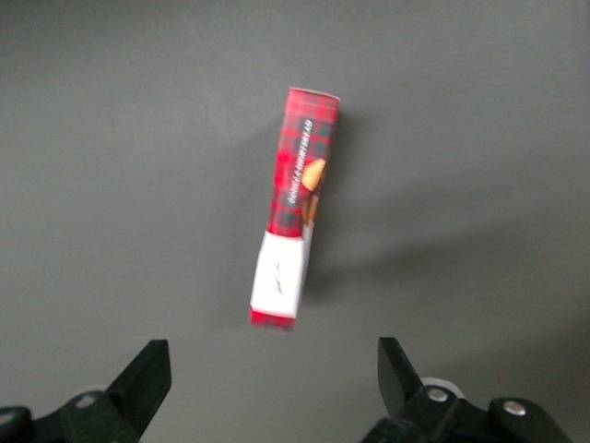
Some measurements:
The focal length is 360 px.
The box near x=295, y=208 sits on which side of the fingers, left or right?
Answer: right
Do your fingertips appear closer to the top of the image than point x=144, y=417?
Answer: yes
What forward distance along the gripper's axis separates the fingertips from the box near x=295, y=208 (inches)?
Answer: about 5.5 inches
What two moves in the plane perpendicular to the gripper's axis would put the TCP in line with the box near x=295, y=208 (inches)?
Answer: 0.4 inches right; 1.8 inches up
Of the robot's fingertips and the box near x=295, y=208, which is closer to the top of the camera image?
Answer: the box near x=295, y=208
